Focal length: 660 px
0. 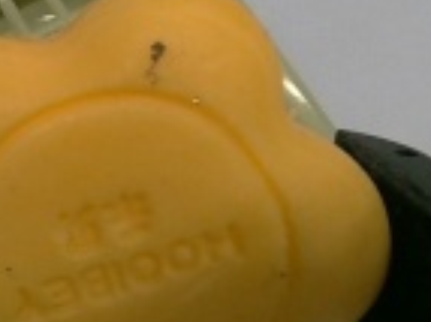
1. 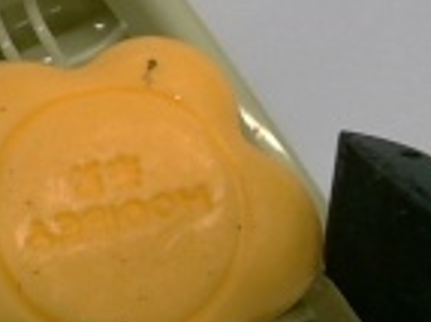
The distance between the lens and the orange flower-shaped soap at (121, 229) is 9.3 cm.
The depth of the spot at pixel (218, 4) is 17.3 cm.
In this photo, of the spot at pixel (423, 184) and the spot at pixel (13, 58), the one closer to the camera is the spot at pixel (423, 184).
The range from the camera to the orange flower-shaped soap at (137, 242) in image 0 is 6.8 cm.
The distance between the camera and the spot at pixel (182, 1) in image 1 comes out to 13.4 cm.
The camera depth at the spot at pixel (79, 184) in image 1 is 9.3 cm.
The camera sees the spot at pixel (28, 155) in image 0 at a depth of 6.4 cm.
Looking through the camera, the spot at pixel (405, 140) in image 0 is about 15.7 cm away.
